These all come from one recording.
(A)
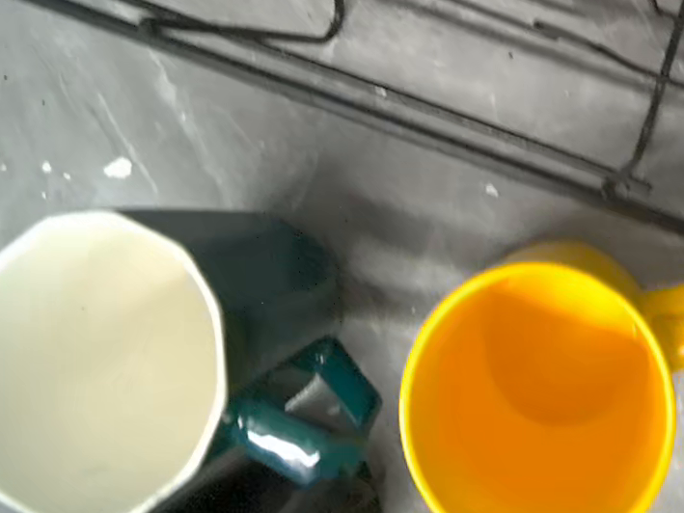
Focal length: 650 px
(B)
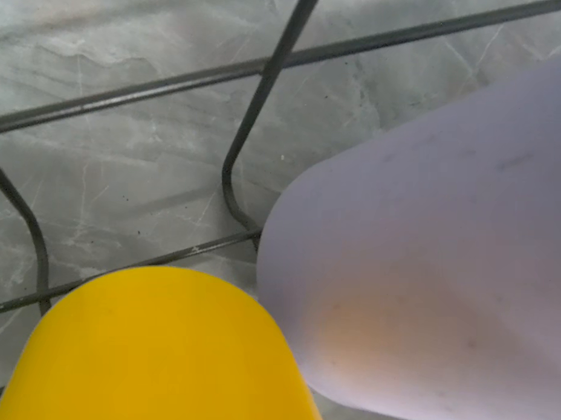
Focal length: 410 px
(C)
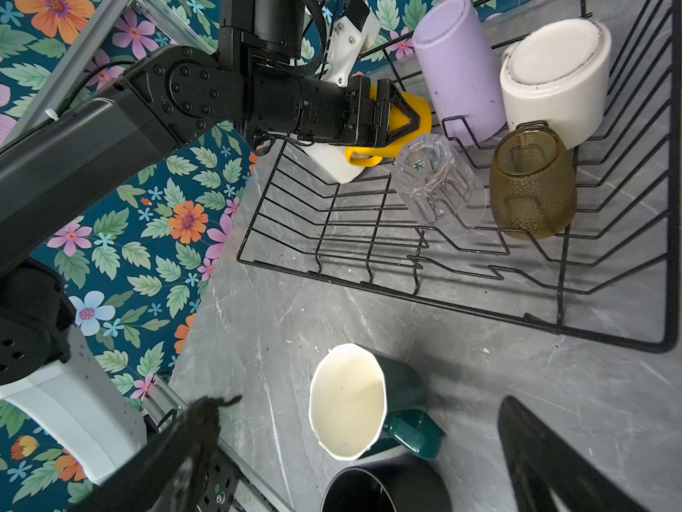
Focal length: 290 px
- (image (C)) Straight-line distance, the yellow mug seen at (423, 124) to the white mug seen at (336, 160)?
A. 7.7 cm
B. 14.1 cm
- B.
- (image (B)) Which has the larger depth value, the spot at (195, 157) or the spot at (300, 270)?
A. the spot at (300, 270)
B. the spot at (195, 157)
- B.
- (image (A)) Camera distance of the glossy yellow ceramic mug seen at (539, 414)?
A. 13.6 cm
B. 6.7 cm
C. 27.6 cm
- C.
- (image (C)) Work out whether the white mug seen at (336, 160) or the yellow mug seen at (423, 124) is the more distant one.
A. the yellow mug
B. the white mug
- B.
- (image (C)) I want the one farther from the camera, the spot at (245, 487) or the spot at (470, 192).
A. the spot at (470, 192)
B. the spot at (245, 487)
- B.
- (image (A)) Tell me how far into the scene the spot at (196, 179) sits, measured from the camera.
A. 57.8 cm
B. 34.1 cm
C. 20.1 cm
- B.
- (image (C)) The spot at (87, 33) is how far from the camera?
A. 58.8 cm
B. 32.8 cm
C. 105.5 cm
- A.
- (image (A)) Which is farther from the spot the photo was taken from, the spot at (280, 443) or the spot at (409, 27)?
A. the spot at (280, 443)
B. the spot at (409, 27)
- B.
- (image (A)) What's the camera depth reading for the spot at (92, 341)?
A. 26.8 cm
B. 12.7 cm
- A.
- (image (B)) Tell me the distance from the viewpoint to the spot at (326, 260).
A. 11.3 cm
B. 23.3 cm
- A.
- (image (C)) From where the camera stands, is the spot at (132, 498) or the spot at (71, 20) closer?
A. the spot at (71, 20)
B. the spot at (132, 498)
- B.
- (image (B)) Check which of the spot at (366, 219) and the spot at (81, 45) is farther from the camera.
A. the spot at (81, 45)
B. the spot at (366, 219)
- A.
